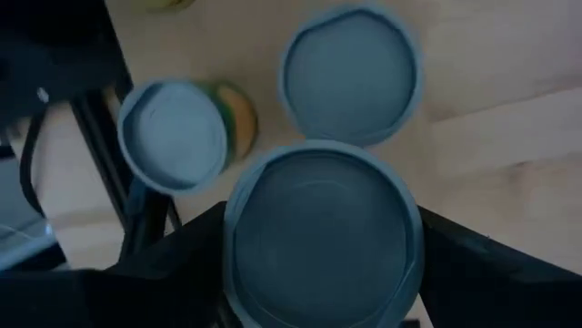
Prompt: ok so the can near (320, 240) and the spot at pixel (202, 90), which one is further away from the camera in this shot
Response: spot at pixel (202, 90)

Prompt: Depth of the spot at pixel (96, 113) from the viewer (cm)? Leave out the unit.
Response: 26.4

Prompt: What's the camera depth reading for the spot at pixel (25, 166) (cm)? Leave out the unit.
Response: 30.9

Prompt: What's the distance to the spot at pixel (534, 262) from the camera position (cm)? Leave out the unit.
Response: 6.4

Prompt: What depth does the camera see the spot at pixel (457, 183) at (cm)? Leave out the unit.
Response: 23.6

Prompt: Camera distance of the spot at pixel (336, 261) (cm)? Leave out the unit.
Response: 9.7

